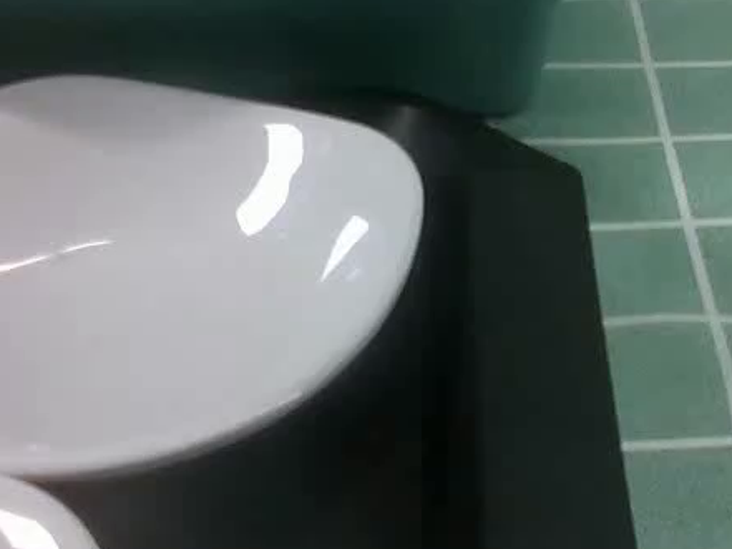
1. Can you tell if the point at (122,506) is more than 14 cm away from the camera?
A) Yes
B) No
A
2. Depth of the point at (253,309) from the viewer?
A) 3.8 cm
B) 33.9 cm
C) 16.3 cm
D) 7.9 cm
B
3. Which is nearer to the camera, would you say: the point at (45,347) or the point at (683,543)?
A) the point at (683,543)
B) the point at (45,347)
A
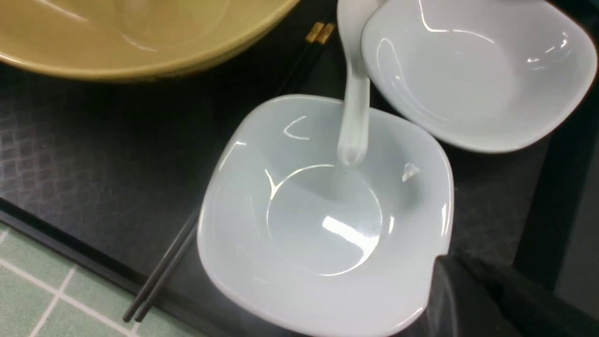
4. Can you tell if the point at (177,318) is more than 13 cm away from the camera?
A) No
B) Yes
B
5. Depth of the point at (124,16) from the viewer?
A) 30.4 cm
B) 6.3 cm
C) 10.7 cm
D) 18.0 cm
A
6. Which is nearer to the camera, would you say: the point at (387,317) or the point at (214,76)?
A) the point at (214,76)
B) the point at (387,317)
B
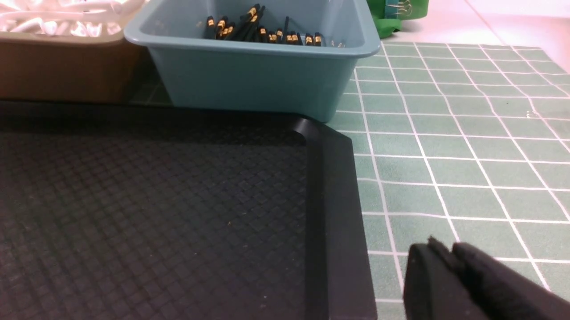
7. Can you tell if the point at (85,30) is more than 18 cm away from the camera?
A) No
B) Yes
B
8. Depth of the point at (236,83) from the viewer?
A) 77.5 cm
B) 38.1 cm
B
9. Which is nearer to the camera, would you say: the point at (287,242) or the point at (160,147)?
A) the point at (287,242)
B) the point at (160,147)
A
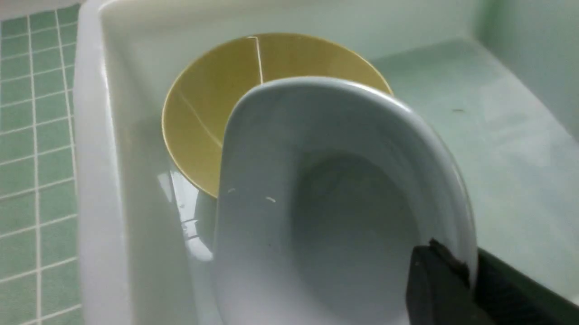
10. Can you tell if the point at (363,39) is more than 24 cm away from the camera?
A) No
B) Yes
B
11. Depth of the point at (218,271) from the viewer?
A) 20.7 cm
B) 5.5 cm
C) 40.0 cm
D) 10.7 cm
A
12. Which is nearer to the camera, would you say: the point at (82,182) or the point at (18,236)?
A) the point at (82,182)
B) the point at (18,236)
A
